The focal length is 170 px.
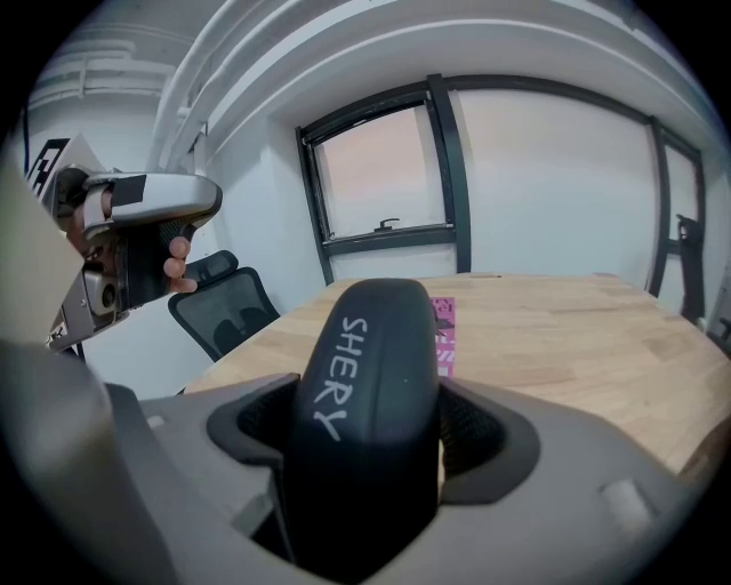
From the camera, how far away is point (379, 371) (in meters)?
0.077

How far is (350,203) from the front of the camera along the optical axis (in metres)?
1.084

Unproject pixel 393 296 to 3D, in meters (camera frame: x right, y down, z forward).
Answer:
(0.016, 0.004, 0.106)

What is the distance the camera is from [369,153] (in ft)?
2.959

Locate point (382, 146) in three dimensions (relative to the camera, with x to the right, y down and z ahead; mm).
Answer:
(91, -864, 860)

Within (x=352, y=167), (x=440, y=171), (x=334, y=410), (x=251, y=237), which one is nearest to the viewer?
(x=334, y=410)

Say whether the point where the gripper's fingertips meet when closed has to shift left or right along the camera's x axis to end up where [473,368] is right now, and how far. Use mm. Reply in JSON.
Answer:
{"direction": "right", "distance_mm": 179}

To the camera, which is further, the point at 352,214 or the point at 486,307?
the point at 352,214

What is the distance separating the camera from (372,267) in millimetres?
1181

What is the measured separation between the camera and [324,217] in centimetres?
114.2

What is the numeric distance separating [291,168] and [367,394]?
129.0cm

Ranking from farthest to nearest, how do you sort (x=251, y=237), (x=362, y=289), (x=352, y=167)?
(x=251, y=237)
(x=352, y=167)
(x=362, y=289)

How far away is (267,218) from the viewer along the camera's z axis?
37.94 inches

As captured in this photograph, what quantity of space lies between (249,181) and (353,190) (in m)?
0.713

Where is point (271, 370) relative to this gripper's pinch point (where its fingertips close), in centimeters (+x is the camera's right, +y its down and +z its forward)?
(-19.5, 11.7, 21.4)

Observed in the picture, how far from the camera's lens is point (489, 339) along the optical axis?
0.952 feet

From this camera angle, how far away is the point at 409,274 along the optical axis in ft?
3.624

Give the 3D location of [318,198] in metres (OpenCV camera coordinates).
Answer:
(-0.333, -0.633, 1.077)

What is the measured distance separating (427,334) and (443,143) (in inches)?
40.68

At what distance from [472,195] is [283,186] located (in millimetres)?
1079

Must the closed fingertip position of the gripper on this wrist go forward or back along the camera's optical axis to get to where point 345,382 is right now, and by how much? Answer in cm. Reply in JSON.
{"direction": "back", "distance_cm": 3.3}

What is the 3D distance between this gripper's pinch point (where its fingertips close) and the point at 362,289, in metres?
0.054

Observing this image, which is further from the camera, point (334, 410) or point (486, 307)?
point (486, 307)

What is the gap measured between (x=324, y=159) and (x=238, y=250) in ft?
3.247

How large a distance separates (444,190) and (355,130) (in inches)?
26.74

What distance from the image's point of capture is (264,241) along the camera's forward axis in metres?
1.048
